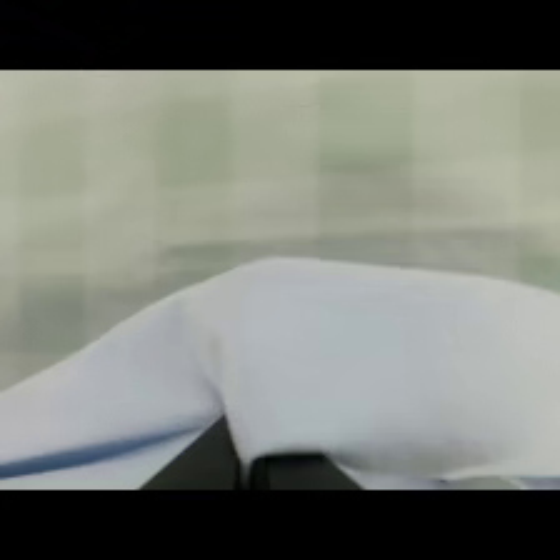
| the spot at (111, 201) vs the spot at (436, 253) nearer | the spot at (436, 253) |
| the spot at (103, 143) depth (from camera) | 279 mm |
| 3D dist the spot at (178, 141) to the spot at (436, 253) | 126 mm |
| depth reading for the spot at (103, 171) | 279 mm |
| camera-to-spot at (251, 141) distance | 255 mm |
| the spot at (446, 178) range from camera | 227 mm |
